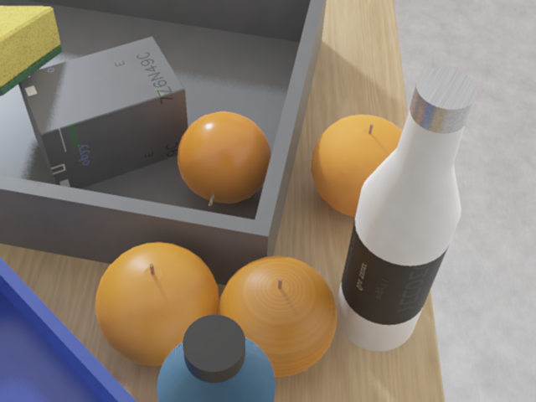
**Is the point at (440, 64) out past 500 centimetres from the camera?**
no

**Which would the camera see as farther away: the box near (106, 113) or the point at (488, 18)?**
the point at (488, 18)

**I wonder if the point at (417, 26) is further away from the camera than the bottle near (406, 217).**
yes

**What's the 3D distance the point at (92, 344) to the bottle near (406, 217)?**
25.1 centimetres

